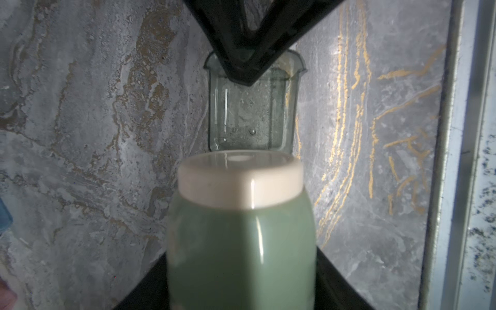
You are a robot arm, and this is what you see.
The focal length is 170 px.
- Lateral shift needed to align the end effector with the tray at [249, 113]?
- right by 0.4 centimetres
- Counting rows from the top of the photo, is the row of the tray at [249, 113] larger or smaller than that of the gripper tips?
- smaller
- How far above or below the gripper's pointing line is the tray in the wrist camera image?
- up by 5.2 centimetres
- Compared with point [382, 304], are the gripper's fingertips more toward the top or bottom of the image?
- top
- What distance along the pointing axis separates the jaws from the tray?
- 5.8 centimetres
